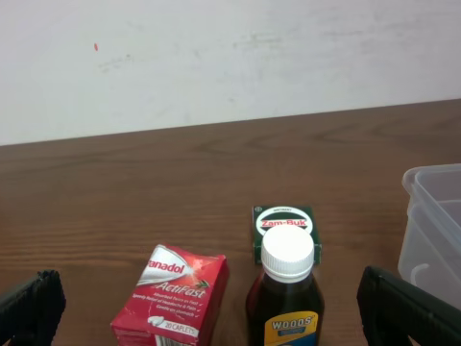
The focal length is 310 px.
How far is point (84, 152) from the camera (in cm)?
58.2
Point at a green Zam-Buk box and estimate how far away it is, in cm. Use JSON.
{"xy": [270, 216], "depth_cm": 32.8}
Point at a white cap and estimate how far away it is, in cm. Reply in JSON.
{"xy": [287, 251], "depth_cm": 17.7}
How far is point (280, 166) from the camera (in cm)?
45.8
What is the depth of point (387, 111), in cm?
57.1
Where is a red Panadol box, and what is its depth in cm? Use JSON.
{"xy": [167, 316], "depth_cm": 23.5}
